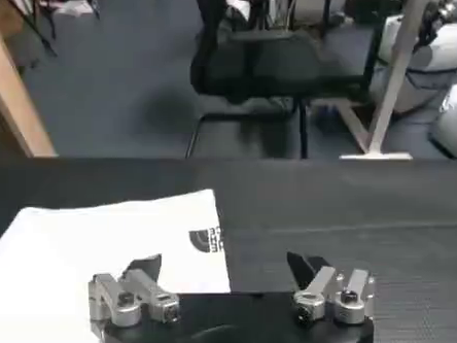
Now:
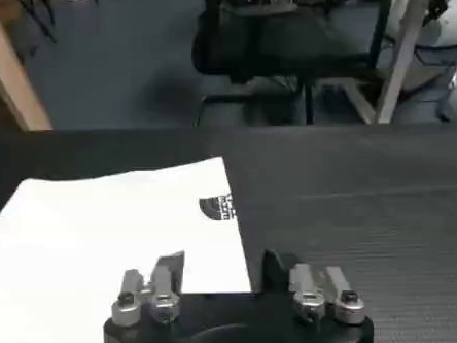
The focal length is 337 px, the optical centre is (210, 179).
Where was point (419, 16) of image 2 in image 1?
[410, 43]
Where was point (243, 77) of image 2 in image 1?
[239, 98]
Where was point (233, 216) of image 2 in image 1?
[220, 249]
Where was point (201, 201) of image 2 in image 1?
[191, 233]
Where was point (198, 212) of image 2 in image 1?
[187, 244]
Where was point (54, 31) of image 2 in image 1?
[55, 45]
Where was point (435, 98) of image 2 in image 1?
[427, 120]
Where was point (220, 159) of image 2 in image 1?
[211, 192]
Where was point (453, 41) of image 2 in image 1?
[444, 66]
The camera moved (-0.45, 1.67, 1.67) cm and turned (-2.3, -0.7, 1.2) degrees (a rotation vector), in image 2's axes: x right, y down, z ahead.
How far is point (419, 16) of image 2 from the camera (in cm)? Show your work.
Same point in image 1: (410, 43)
Lens distortion: small
With the camera's turn undone = (410, 43) rotated by (2.3, 0.7, -1.2) degrees = (416, 22)
Parallax in y = 22 - 16 = 6 px, too small to triangulate
Depth by eye ≈ 119.9 cm
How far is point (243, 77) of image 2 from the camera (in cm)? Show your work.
Same point in image 1: (239, 98)
Lens distortion: small
With the camera's turn undone = (239, 98) rotated by (2.3, 0.7, -1.2) degrees = (242, 83)
Parallax in y = 83 - 77 = 6 px, too small to triangulate
Depth by eye ≈ 130.0 cm
